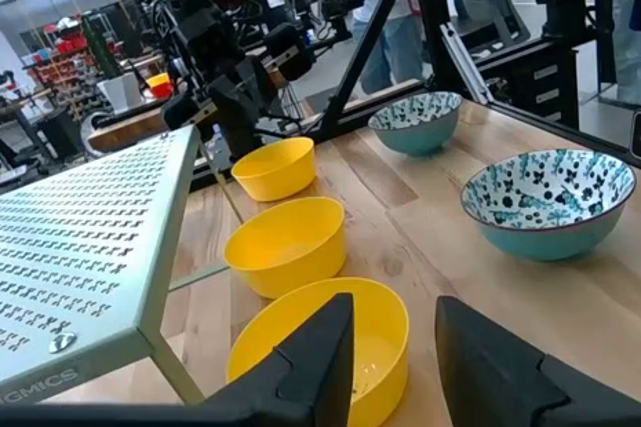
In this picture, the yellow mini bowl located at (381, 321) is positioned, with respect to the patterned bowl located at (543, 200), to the left.
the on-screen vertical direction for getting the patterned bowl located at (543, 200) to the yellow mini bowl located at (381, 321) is down
